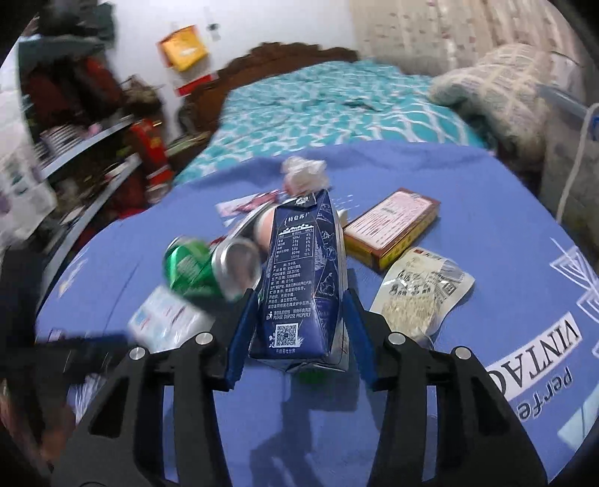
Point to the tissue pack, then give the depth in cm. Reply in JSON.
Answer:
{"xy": [165, 318], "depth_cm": 17.3}

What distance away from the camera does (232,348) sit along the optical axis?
7.4 cm

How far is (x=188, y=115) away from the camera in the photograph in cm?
169.6

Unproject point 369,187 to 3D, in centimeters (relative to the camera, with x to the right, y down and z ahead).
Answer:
(10.8, -8.2, 33.7)

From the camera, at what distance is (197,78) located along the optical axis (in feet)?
5.062

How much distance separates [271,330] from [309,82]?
1.887m

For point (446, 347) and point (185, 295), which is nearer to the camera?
point (446, 347)

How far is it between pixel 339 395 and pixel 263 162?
1.344 ft

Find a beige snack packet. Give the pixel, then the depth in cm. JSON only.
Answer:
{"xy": [419, 292], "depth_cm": 16.0}

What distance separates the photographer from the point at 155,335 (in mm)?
162

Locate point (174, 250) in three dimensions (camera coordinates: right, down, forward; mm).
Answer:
(-133, 10, 220)

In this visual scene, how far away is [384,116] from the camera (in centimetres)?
61.5

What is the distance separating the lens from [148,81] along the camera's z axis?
1.411 metres

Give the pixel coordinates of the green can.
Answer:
(202, 266)

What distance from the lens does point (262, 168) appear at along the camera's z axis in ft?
1.428

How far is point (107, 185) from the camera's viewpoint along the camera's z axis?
1.052 m

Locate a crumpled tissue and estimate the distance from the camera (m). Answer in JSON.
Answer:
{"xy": [303, 174], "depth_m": 0.329}

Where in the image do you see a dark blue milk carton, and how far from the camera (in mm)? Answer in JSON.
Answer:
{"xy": [299, 277], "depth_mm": 123}

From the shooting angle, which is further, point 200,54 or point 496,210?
point 200,54

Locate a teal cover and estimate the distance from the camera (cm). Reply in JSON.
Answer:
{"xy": [337, 104], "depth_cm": 93.3}

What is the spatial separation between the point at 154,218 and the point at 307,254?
0.468 m

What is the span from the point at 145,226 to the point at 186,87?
1.898 meters

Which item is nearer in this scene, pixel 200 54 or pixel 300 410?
pixel 300 410
